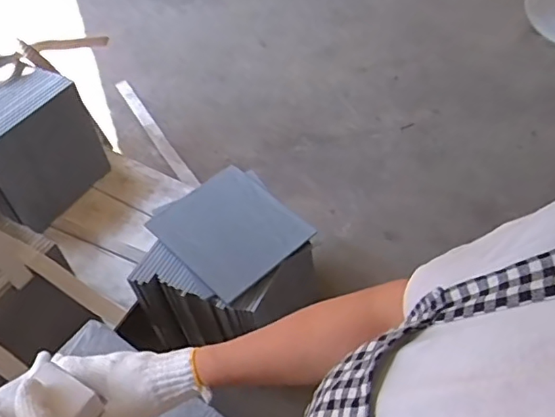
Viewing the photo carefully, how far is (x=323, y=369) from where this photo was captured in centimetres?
50.0

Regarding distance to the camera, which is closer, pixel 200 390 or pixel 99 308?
pixel 200 390

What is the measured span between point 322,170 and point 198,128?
49.8 centimetres

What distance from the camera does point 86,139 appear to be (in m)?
1.52

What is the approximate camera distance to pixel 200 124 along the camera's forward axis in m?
2.03

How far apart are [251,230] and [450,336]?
3.534 feet

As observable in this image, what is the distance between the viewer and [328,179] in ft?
6.23

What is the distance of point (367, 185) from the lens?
1933 mm

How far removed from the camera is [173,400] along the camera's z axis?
1.708ft

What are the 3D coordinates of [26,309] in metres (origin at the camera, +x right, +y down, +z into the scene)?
(-0.471, 0.188, 1.010)

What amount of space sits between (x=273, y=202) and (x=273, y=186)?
443mm

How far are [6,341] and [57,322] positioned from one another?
0.296 feet

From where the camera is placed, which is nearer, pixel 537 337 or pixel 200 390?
pixel 537 337

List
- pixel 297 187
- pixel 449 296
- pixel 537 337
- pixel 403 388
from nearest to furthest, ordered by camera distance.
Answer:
pixel 537 337
pixel 403 388
pixel 449 296
pixel 297 187

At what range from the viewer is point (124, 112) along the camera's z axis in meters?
2.10

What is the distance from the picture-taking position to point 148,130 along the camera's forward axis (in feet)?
6.60

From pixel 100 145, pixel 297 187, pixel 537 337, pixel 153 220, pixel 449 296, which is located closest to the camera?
pixel 537 337

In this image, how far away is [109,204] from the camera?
60.26 inches

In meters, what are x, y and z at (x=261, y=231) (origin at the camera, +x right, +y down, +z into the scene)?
(-0.040, 0.057, 1.361)

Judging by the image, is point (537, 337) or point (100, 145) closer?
point (537, 337)

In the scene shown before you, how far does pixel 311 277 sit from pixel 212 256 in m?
0.34

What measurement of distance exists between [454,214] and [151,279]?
42.48 inches

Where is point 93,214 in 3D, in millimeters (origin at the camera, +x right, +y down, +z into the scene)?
(-512, 16, 1504)
